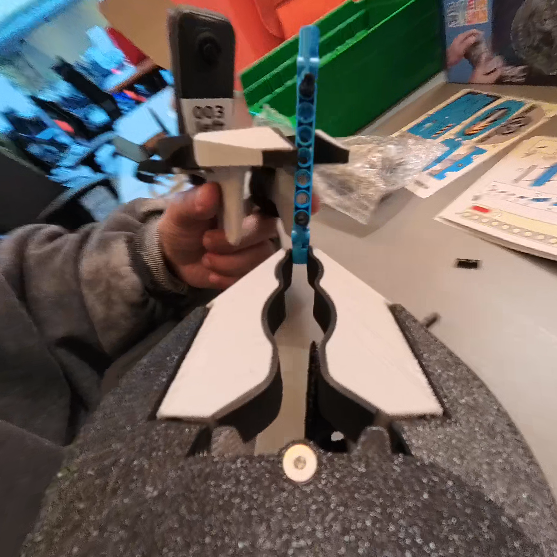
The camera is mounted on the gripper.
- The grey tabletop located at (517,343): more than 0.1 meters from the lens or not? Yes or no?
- Yes
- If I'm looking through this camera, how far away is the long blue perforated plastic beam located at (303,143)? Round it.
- 0.11 meters
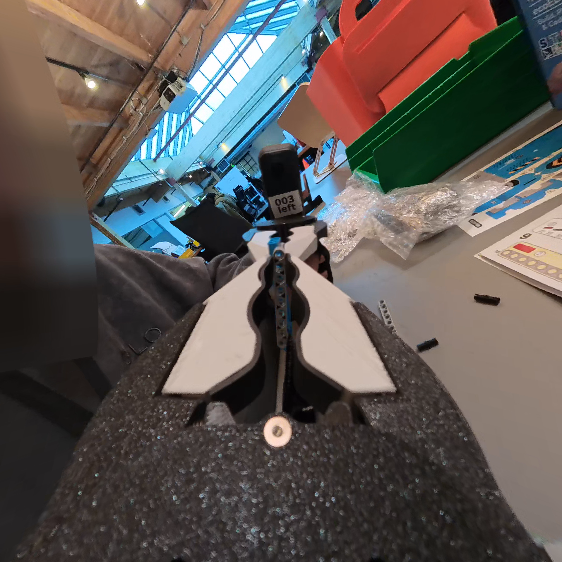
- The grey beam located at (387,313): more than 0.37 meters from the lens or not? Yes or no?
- No
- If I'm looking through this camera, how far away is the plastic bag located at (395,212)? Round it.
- 0.30 meters
